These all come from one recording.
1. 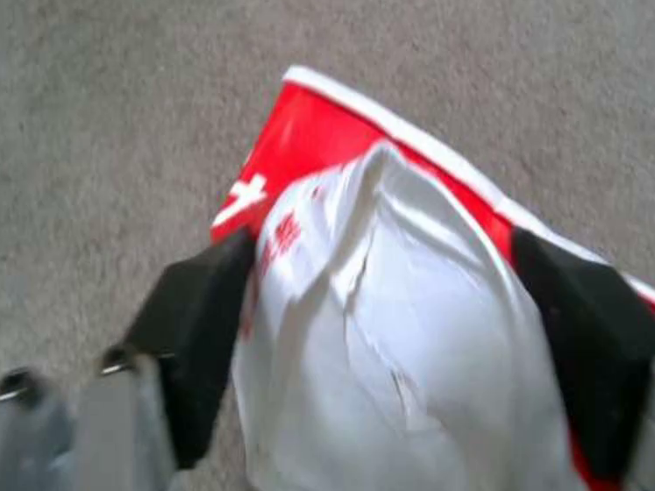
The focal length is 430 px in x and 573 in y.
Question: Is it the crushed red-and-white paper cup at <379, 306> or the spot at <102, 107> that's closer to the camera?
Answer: the crushed red-and-white paper cup at <379, 306>

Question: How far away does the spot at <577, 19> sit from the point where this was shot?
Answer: roughly 199 millimeters

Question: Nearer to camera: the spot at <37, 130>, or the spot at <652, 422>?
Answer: the spot at <652, 422>

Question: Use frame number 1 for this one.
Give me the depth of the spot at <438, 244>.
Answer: roughly 130 millimeters

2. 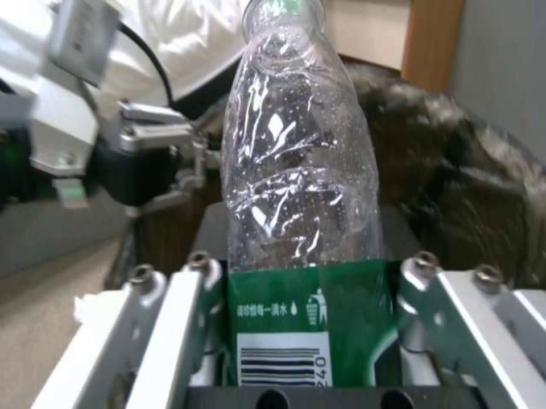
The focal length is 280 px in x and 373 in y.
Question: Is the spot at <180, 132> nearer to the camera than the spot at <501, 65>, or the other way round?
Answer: the spot at <180, 132>

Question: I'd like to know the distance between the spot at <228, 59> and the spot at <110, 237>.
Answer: roughly 542 millimeters

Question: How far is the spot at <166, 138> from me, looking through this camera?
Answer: roughly 185 millimeters

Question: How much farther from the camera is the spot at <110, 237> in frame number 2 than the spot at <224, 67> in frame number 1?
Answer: 664 millimeters

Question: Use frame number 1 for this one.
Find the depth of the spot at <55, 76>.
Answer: roughly 177 millimeters

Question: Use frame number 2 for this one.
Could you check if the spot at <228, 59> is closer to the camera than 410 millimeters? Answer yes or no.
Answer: no

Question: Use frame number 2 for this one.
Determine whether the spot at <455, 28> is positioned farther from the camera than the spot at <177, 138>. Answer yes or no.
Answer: yes

